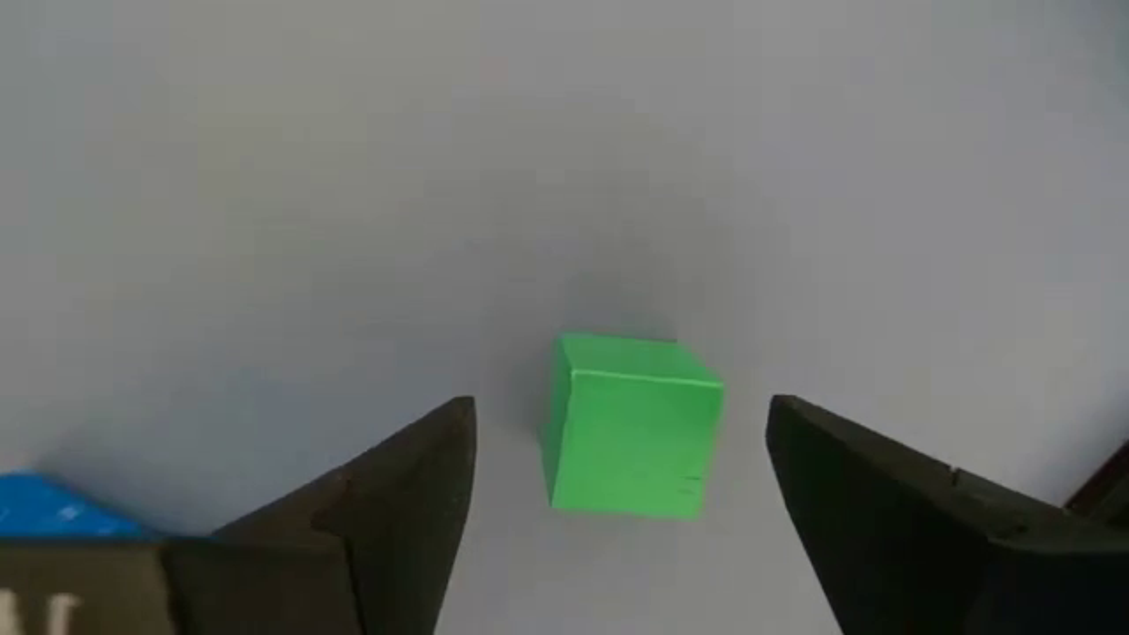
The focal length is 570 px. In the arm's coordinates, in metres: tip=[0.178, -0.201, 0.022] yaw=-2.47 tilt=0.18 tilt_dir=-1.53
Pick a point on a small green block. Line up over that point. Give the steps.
Small green block: pixel (637, 394)
Where the gripper would land: (621, 417)
Offset right in the picture ≈ 0.000 m
Offset up in the picture ≈ 0.009 m
Picture right, in the arm's axes = (cos(yaw), sin(yaw)) = (cos(-2.47), sin(-2.47)) = (-0.783, -0.622)
Picture up, in the arm's axes = (-sin(yaw), cos(yaw)) = (0.622, -0.783)
Move = offset right · picture right + offset up · picture up = 0.000 · (-0.783, -0.622) + 0.009 · (0.622, -0.783) = (0.006, -0.007) m
Target = tip + move = (0.178, -0.201) + (0.006, -0.007) = (0.184, -0.208) m
Length of the move = √(0.006² + (-0.007)²) = 0.009 m
Already lined up (within 0.02 m)? 0.009 < 0.02, so yes
